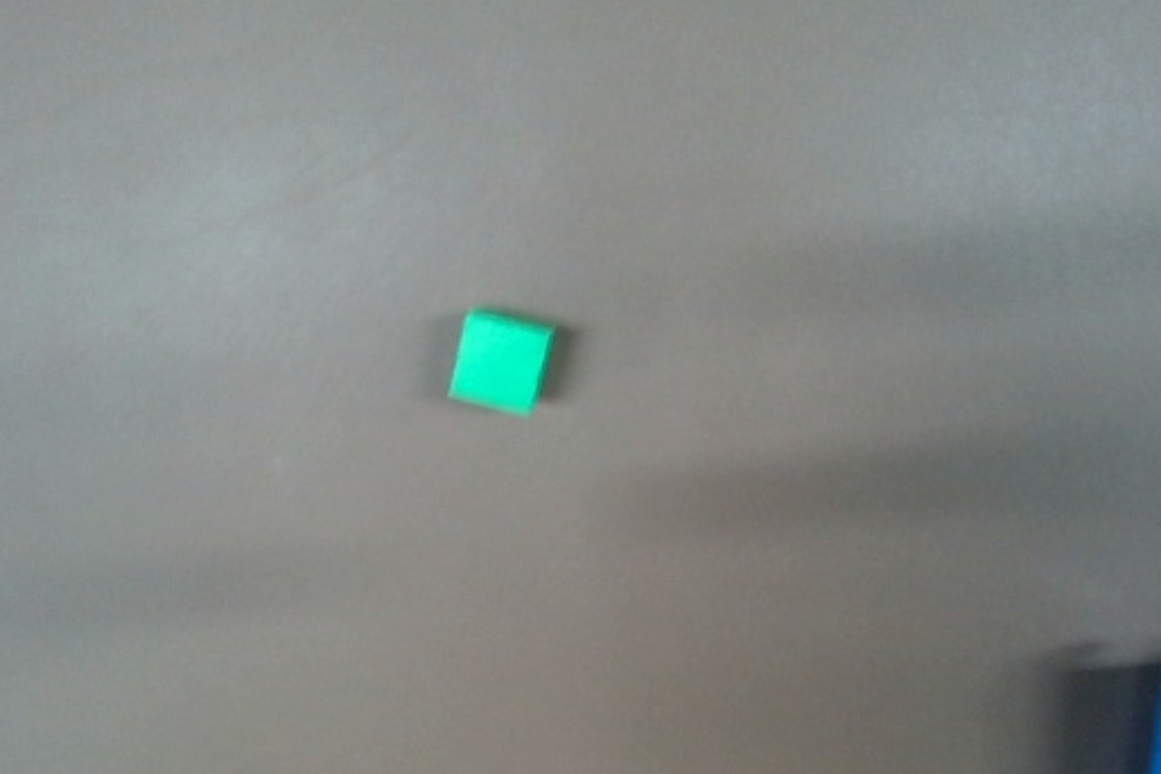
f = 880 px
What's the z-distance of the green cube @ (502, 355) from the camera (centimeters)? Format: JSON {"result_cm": 37.0}
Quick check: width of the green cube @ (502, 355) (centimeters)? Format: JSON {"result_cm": 3.6}
